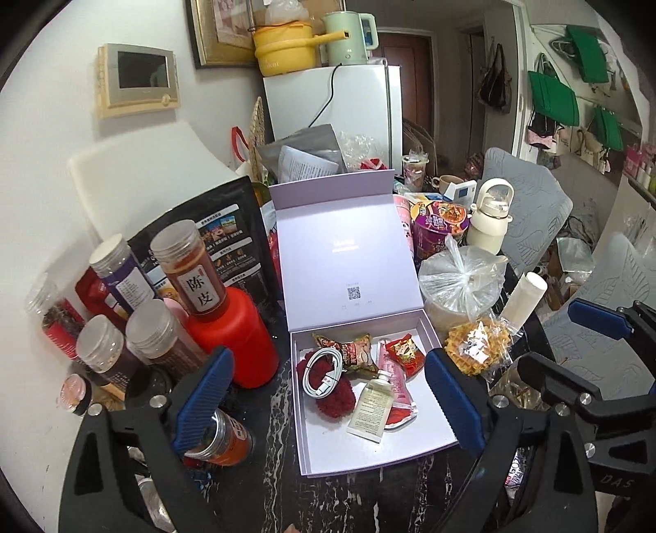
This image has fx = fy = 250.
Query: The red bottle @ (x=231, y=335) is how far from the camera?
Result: Maybe 29.0 centimetres.
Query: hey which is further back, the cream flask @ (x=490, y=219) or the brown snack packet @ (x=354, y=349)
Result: Looks like the cream flask.
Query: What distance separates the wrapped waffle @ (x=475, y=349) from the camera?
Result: I'd estimate 33.3 centimetres.
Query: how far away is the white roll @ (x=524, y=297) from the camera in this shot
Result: About 32.5 centimetres.
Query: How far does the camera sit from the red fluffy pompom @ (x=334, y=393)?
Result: It's roughly 30.8 centimetres from the lens.
